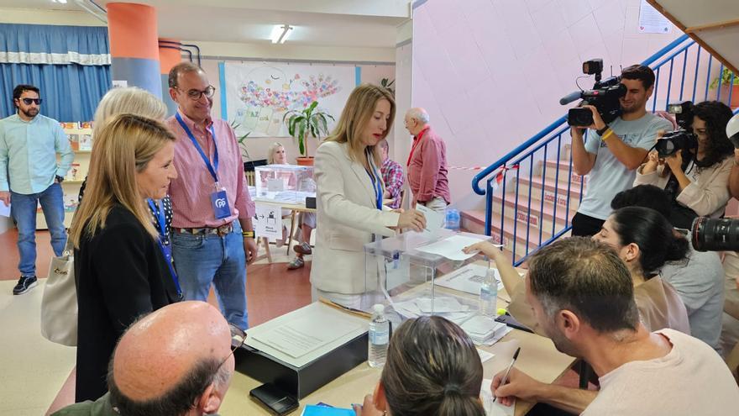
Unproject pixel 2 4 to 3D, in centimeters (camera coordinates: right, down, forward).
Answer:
(-440, -244, 580)

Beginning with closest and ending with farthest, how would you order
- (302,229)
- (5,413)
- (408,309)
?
(408,309), (5,413), (302,229)

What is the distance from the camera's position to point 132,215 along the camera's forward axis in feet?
4.08

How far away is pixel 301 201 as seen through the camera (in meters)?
4.32

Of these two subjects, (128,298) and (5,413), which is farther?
(5,413)

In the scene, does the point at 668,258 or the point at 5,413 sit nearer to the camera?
the point at 668,258

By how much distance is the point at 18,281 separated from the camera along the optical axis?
4.15 metres

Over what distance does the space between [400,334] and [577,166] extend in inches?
84.0

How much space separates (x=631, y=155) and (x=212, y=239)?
6.78ft

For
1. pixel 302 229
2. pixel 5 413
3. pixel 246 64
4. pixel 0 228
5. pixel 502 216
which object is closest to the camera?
pixel 5 413

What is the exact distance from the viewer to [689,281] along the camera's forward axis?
1.78 m

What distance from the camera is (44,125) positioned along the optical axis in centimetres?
421

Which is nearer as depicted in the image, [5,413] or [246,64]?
[5,413]

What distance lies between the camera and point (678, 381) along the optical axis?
950mm

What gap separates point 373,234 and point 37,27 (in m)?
6.53

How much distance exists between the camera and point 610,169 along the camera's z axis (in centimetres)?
258

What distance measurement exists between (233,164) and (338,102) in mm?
6817

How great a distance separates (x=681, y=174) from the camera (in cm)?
231

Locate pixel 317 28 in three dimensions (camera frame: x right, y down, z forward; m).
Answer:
(-0.69, -2.41, 6.46)

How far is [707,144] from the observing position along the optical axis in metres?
2.32

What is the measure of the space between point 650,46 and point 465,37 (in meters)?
2.04

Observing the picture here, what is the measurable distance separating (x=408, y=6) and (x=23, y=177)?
13.1 feet

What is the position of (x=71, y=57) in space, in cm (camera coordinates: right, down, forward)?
(-395, -199, 641)
